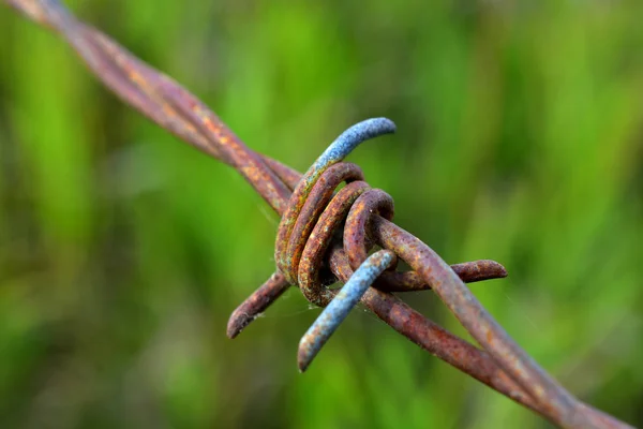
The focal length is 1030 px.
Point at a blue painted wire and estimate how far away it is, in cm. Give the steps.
Pixel: (342, 306)
Opposite edges: (298, 364), (387, 250)
Size in the image = √((387 - 298)² + (364 - 250)²) = 145 px
Physical size ≈ 1.4 cm
Distance = focal length × physical size / size in the image = 1030 × 1.4 / 145 = 9.9 cm
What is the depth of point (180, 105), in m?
0.147
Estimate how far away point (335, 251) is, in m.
0.113
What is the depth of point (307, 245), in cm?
11.2
